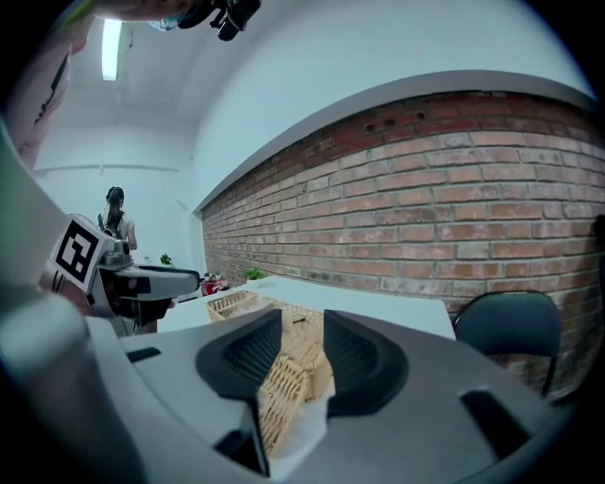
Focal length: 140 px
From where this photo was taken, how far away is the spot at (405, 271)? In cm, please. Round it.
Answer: The spot at (405, 271) sits about 40 centimeters away.
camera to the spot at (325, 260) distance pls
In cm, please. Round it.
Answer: It's roughly 60 centimeters from the lens.
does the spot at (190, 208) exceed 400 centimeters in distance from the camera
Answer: no
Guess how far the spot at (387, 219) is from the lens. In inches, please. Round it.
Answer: Roughly 17 inches.
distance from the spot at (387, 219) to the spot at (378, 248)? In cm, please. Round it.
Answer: Straight line: 10 centimeters.
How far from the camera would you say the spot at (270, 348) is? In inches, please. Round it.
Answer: The spot at (270, 348) sits about 3 inches away.
